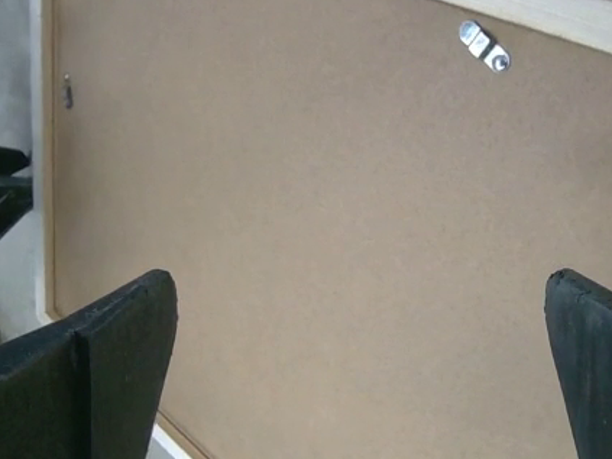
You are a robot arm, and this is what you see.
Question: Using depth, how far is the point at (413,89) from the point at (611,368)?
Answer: Around 167 mm.

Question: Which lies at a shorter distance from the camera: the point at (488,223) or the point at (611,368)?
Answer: The point at (611,368).

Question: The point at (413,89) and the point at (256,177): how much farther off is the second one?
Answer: Around 76 mm.

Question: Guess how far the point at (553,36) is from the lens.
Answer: Around 206 mm.

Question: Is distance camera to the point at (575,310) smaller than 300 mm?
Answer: Yes.

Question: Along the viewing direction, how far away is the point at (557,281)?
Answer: Around 137 mm.

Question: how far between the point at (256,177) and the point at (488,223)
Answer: Around 131 mm.

